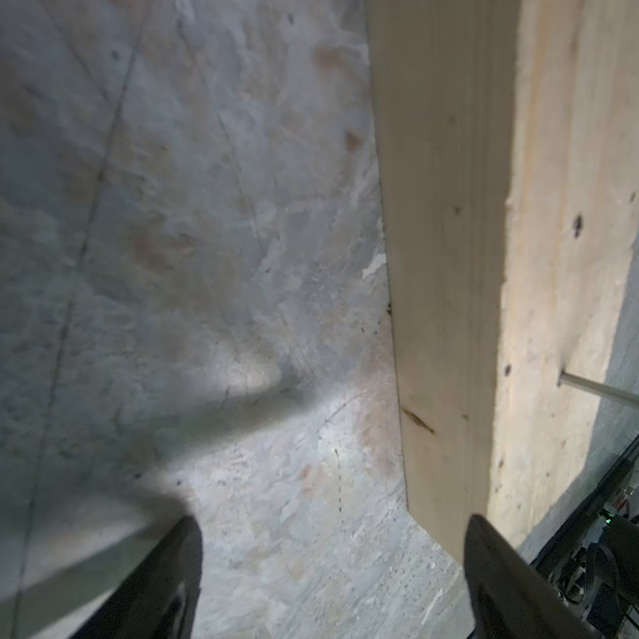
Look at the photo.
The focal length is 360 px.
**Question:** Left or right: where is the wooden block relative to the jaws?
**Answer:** Right.

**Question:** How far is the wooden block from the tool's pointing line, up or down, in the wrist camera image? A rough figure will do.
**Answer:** Up by 9 centimeters.

